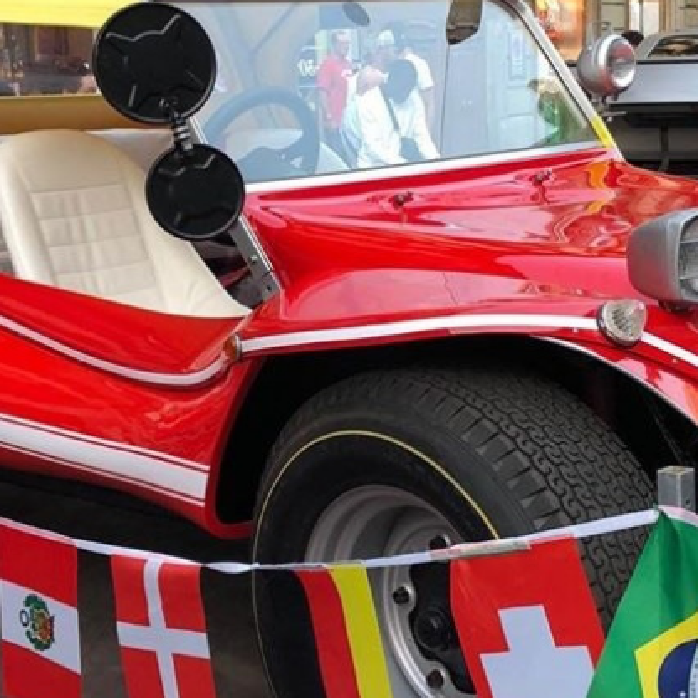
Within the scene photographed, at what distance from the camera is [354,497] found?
2.45 m

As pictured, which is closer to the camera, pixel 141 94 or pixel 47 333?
pixel 141 94

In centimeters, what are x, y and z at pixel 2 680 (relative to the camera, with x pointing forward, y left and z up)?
(315, 79, -76)

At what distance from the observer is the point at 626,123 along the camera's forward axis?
7.69 m

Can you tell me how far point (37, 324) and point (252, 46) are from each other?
85cm

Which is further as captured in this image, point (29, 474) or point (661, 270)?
point (29, 474)

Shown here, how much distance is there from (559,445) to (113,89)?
3.41 ft

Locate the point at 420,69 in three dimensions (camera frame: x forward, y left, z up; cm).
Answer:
(354, -19, 74)

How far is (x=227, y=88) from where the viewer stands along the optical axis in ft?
10.4

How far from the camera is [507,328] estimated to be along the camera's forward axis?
7.38 ft

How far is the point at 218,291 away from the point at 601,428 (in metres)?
1.85

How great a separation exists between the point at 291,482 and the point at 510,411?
47 centimetres

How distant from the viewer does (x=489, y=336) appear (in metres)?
2.34

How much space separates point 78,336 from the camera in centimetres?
318

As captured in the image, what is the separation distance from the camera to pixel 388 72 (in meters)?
3.48

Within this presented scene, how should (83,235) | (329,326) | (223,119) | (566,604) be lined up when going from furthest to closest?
1. (83,235)
2. (223,119)
3. (329,326)
4. (566,604)

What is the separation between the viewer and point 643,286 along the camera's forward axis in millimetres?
2271

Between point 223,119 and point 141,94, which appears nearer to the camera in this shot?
point 141,94

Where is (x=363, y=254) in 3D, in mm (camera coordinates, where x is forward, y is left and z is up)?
(2686, -29, 190)

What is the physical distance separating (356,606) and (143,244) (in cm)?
205

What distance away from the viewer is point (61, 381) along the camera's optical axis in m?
3.21

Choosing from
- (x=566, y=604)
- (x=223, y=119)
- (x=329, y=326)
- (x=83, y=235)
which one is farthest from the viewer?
(x=83, y=235)

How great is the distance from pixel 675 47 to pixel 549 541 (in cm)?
821
